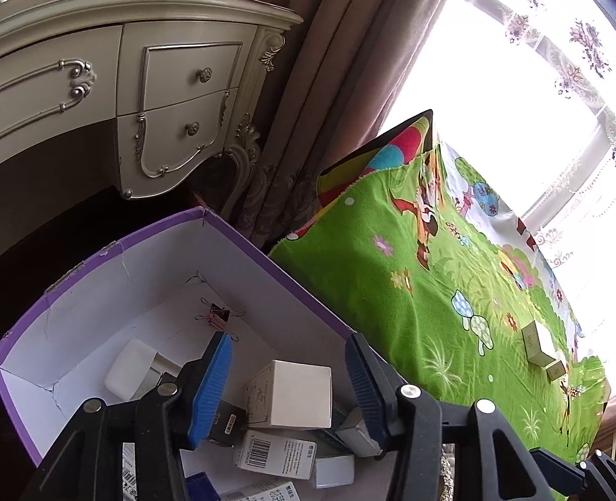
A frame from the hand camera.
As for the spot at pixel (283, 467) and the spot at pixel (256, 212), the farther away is the spot at pixel (256, 212).
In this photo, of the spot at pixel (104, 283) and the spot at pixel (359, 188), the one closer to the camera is the spot at pixel (104, 283).
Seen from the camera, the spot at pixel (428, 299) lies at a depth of 28.1 centimetres.
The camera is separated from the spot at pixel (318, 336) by 22.8 centimetres.
